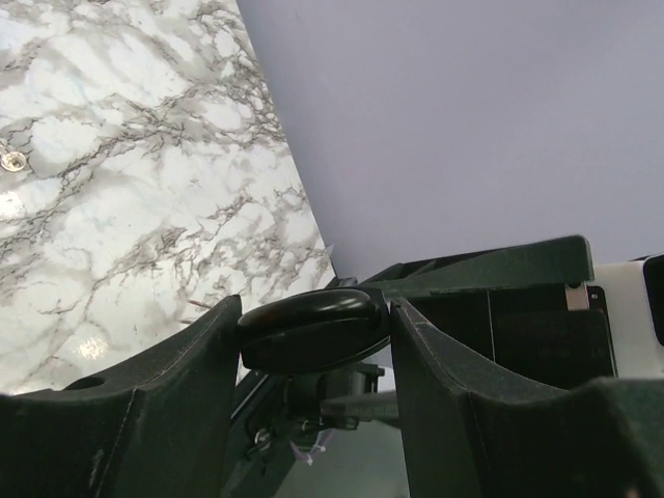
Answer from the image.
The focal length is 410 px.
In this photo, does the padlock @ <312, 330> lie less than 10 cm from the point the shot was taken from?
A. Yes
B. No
B
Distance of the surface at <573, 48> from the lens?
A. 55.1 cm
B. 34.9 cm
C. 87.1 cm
A
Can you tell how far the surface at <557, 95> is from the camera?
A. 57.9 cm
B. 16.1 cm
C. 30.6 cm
A
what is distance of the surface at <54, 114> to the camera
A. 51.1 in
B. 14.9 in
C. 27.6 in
B
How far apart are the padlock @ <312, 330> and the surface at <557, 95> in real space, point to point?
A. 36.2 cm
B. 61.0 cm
B
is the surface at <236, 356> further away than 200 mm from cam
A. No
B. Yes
A
